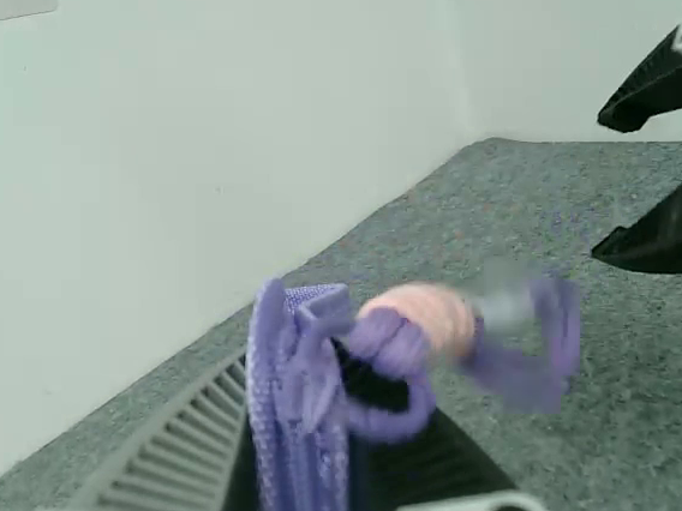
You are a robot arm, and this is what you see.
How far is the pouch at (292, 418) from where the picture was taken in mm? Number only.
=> 94
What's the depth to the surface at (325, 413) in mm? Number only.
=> 93
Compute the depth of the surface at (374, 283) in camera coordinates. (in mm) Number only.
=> 536
